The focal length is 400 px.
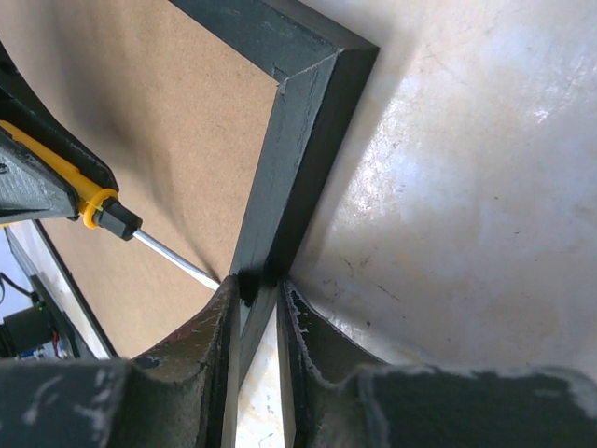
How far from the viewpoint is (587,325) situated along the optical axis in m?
0.083

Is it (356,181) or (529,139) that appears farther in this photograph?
(356,181)

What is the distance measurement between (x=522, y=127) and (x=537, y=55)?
13 millimetres

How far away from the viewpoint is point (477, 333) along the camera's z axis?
0.101m

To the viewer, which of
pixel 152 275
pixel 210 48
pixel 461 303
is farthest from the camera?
pixel 152 275

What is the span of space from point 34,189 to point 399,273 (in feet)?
0.503

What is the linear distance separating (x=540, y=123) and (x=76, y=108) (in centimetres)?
25.3

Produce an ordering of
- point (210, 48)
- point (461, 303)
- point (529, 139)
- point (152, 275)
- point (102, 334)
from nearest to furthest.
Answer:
point (529, 139)
point (461, 303)
point (210, 48)
point (152, 275)
point (102, 334)

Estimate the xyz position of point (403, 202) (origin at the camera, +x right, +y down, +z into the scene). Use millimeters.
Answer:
(26, -6, 104)

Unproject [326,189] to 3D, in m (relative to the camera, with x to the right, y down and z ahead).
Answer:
(0.008, -0.010, 0.122)

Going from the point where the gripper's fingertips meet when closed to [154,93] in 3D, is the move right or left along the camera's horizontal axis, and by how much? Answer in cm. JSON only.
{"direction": "left", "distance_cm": 4.8}

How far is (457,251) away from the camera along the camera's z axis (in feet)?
0.321

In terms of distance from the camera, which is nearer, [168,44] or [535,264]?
[535,264]

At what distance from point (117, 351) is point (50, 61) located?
0.840 feet

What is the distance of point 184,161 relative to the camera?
6.61 inches

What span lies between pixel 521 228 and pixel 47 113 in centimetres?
19.9

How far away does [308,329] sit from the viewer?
9.2cm

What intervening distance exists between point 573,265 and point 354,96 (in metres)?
0.060

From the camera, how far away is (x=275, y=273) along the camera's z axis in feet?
0.463

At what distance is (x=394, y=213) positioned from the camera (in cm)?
10.7

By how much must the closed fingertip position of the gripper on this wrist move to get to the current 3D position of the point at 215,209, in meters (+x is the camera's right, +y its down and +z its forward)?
(-0.021, -0.027, 0.015)

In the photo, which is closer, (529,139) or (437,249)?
(529,139)

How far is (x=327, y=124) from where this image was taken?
0.339ft

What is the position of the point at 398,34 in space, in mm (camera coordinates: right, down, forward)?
(22, -42, 92)

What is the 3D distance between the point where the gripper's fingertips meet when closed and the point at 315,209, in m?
0.038

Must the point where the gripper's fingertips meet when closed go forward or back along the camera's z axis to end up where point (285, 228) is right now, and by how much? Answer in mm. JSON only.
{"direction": "back", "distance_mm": 22}

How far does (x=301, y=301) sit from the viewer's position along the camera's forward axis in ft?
0.368
